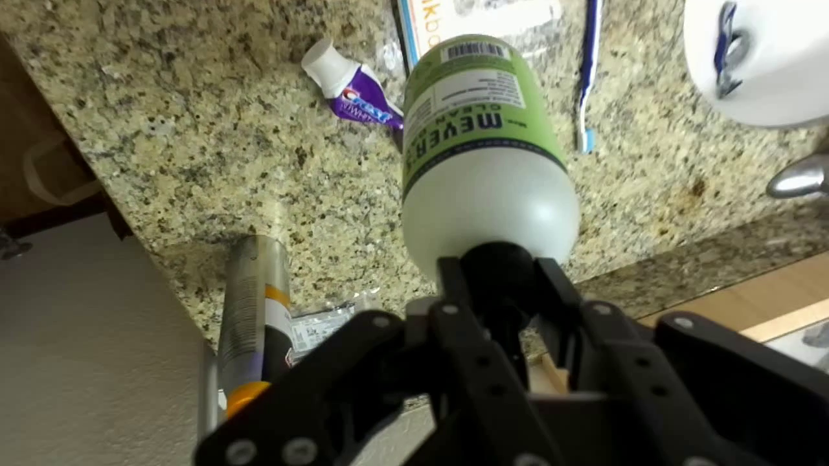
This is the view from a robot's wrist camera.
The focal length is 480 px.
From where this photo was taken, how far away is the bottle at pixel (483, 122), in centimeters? 17.0 cm
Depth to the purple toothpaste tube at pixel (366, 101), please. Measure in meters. 0.367 m
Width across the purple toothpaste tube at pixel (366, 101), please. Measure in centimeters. 4.3 cm
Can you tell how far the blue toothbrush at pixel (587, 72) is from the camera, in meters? 0.424 m
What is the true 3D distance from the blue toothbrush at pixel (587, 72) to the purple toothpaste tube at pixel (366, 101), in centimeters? 20.4 cm
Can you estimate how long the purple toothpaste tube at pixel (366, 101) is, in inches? 2.9 in
